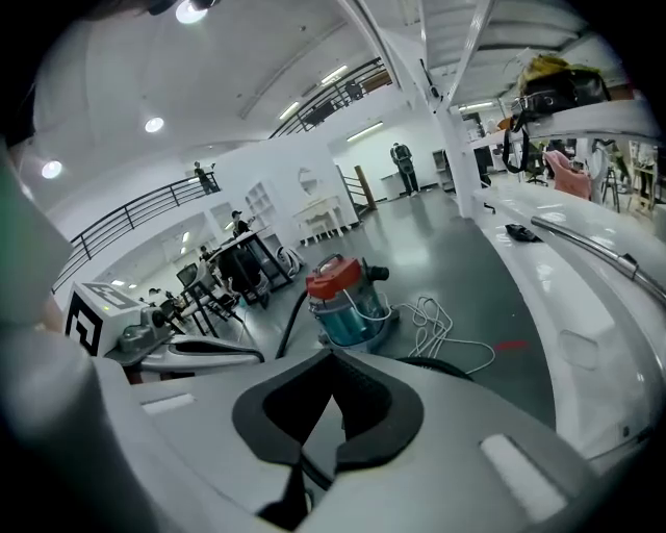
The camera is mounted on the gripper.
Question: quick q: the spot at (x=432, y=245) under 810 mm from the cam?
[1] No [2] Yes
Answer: 1

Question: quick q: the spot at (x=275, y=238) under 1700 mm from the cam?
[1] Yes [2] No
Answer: 2

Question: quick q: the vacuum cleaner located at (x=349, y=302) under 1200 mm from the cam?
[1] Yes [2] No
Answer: 1

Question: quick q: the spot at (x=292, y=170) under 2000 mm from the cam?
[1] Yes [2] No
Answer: 2

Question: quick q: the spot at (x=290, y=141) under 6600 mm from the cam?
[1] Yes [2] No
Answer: 1

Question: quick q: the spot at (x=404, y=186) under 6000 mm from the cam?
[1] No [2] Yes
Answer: 2

